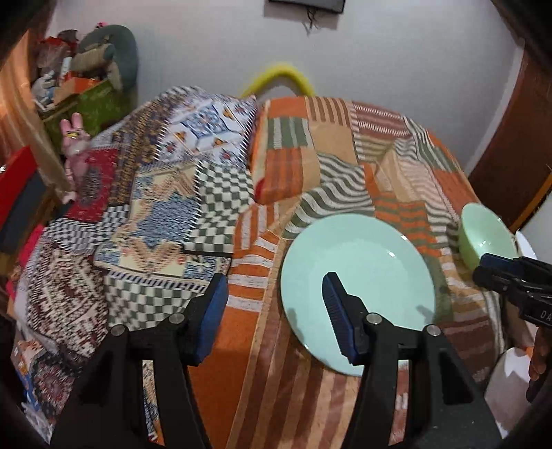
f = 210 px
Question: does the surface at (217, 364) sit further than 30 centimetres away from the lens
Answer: No

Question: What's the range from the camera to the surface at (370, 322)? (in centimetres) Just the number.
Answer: 6.9

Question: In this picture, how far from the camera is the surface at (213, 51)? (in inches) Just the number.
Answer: 33.1

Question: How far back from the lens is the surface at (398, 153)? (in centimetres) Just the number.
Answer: 43.5

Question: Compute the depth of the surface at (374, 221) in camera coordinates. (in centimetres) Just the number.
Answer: 24.4

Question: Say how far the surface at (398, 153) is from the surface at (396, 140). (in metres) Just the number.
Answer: 0.066

